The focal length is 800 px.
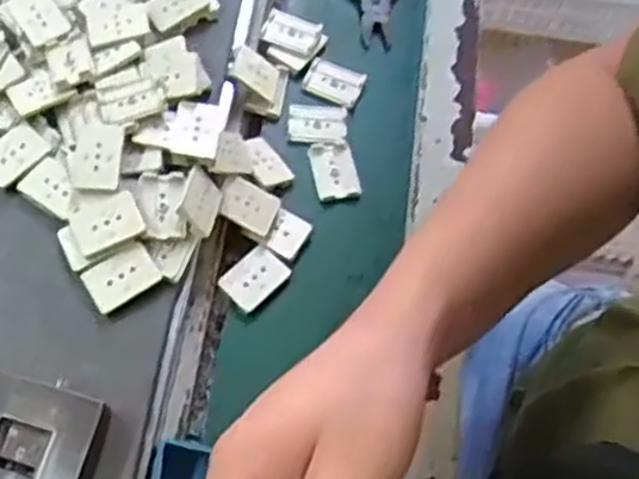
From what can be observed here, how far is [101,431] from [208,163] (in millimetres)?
159

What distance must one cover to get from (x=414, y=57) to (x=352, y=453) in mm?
348

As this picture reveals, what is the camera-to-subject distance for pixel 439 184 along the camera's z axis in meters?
0.520

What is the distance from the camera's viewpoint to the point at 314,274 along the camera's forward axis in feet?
1.586

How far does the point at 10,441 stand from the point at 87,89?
0.204 metres

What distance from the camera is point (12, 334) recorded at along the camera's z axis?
1.364ft

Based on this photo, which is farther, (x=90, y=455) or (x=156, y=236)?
(x=156, y=236)

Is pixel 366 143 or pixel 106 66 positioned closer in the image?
pixel 106 66

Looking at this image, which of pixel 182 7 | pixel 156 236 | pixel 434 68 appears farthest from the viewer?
pixel 434 68

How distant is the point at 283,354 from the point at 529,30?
797 mm

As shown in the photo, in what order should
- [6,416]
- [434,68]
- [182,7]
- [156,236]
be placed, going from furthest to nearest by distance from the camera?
[434,68] → [182,7] → [156,236] → [6,416]

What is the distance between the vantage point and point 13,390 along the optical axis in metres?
0.383

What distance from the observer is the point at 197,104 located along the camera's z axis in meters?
0.461

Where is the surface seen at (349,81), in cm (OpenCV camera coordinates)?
(2.0, -10.7, 53.8)

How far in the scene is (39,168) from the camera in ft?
1.458

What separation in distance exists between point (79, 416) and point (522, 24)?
895 mm

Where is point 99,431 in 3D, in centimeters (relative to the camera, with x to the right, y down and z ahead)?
(-10.7, 9.3, 38.7)

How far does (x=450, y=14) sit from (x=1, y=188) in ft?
1.099

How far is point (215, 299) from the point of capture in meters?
0.484

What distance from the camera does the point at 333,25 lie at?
55.6 cm

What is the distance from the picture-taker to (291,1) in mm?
570

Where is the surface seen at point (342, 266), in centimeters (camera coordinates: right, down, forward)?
(1.3, 1.6, 48.8)
